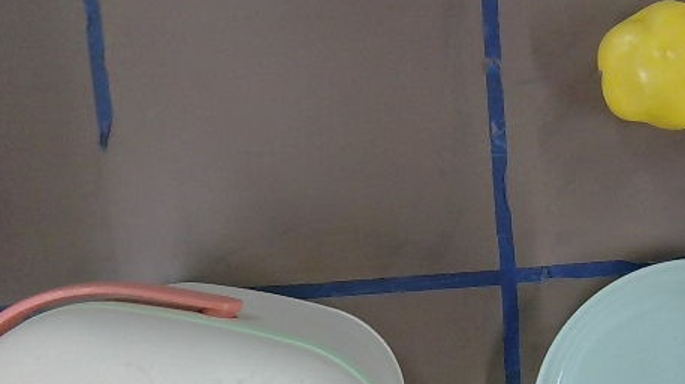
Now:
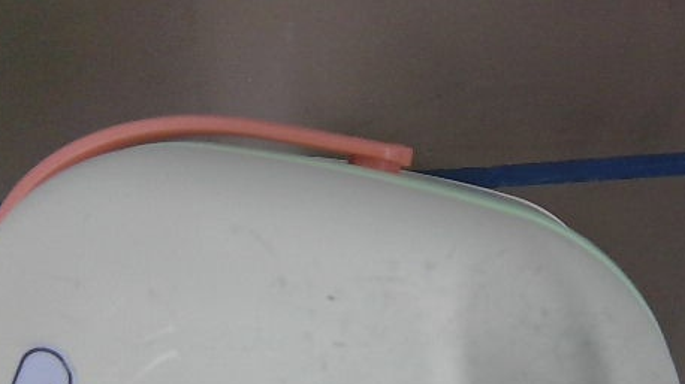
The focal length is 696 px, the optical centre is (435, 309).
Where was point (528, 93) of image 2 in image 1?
[349, 232]
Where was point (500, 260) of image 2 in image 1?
[280, 377]
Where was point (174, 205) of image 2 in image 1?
[91, 350]
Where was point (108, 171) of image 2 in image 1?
[51, 329]
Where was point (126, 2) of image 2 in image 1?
[49, 164]
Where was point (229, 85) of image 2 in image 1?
[129, 225]
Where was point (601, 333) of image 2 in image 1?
out of view
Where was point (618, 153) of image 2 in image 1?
[413, 273]
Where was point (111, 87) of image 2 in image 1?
[36, 225]
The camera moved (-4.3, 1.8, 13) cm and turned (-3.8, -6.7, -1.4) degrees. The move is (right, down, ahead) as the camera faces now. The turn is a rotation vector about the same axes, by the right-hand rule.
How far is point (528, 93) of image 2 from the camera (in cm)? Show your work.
Same point in image 1: (349, 232)
Lens distortion: small
With the camera's turn undone = (349, 232) rotated by (3.8, 6.7, 1.4) degrees = (433, 184)
Shift in x = 433 - 528 = -95 px
Pixels from centre = 433 - 435 = -2 px
Depth = (focal length · move right - pixels from centre · move ahead) / shift = (696 · (-4.3) - (-2) · 13) / (-95) = (-2992.8 - (-26)) / (-95) = -2966.8 / (-95) = 31.2 cm
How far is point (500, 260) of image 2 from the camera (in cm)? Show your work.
Same point in image 1: (280, 377)
Lens distortion: small
With the camera's turn undone = (280, 377) rotated by (3.8, 6.7, 1.4) degrees = (363, 327)
Shift in x = 363 - 500 = -137 px
Pixels from centre = 363 - 435 = -72 px
Depth = (focal length · move right - pixels from centre · move ahead) / shift = (696 · (-4.3) - (-72) · 13) / (-137) = (-2992.8 - (-936)) / (-137) = -2056.8 / (-137) = 15.0 cm
